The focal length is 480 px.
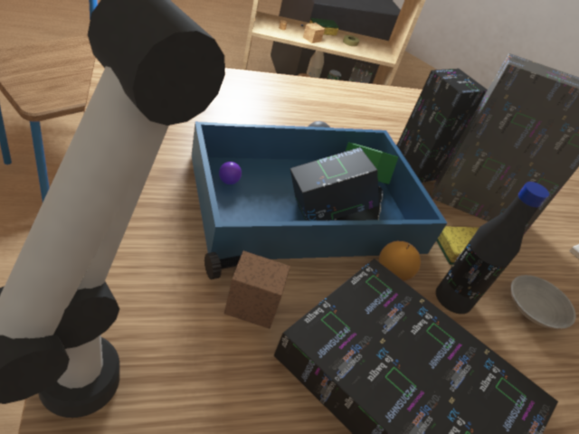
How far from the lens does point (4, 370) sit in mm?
364

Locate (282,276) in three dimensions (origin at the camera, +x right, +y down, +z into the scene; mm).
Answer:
(-9, 77, 631)

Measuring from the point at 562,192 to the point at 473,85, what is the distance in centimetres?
38.8

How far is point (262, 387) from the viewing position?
1.954 ft

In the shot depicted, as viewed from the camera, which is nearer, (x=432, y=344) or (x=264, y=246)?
(x=432, y=344)

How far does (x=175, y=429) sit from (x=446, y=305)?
44.4 centimetres

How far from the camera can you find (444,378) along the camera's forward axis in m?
0.60

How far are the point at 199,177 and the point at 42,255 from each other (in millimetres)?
461

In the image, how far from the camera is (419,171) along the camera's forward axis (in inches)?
38.01

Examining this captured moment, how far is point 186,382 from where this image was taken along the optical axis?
1.890ft

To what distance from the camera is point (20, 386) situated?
0.39 metres

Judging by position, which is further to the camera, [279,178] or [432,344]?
[279,178]

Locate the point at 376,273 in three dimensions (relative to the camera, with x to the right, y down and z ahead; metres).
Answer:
(0.125, 0.082, 0.704)

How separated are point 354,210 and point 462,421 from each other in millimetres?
360

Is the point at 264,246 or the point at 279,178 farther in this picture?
the point at 279,178

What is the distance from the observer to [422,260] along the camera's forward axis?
2.723 feet

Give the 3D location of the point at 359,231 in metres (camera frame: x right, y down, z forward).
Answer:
(0.108, 0.022, 0.755)

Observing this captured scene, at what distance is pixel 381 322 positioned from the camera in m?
0.64

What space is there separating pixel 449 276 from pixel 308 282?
213 millimetres

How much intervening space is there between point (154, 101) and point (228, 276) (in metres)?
0.43

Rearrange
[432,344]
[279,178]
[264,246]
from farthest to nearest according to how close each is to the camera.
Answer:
[279,178] > [264,246] > [432,344]

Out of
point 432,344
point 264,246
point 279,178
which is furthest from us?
point 279,178

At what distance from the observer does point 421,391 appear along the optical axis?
58.1cm
